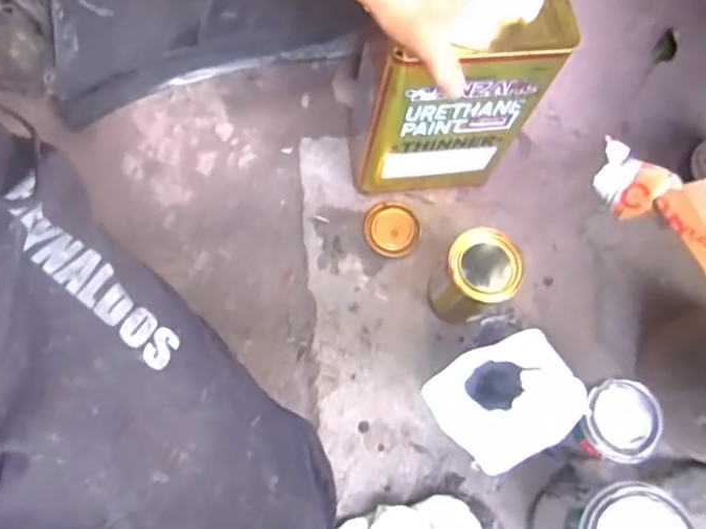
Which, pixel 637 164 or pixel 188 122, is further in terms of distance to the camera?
pixel 188 122

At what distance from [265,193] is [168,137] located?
0.149 metres

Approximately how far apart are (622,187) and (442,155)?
0.630 feet

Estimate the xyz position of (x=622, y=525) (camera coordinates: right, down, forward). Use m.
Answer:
(0.224, 0.217, 0.525)

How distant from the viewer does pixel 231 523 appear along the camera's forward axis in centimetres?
41.6

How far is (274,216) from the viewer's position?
2.415 feet

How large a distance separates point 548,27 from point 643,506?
42.0cm

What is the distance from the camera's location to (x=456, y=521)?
2.040ft

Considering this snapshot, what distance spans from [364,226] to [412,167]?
0.089 meters

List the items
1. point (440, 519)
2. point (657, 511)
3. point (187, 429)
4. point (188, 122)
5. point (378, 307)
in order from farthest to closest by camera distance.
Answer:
point (188, 122), point (378, 307), point (440, 519), point (657, 511), point (187, 429)

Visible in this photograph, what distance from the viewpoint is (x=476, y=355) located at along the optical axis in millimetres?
512

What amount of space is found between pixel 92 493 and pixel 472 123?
1.518ft

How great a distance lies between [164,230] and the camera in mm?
726

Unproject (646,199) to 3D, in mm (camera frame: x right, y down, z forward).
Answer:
(253, -57, 546)

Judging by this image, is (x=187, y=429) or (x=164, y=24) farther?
(x=164, y=24)

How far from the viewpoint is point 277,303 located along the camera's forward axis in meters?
0.703

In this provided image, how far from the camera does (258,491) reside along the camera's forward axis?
0.425m

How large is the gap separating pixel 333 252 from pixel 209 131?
0.227m

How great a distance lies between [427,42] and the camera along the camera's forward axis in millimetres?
482

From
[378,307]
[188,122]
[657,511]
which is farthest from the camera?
[188,122]

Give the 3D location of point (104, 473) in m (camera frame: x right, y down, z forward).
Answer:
(-0.162, 0.135, 0.393)

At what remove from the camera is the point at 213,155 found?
76.1cm

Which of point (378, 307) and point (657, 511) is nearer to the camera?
point (657, 511)
